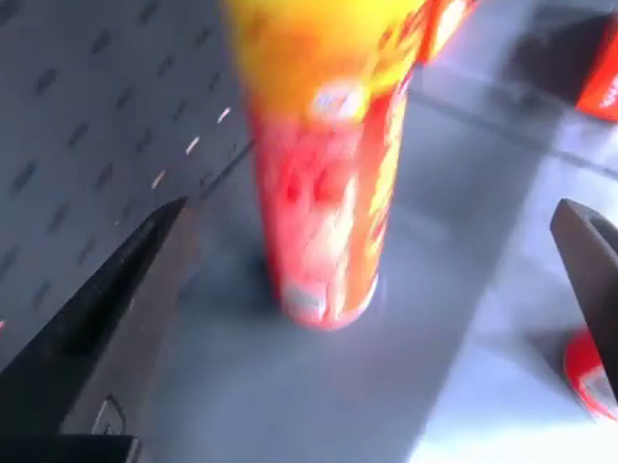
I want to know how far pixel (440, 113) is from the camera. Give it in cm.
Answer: 38.5 cm
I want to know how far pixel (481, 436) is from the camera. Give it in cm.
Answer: 24.0 cm
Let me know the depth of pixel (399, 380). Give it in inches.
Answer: 10.1 in
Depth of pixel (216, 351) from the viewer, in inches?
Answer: 10.7 in
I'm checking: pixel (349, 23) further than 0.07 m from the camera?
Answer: Yes
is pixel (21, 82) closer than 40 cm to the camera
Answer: Yes
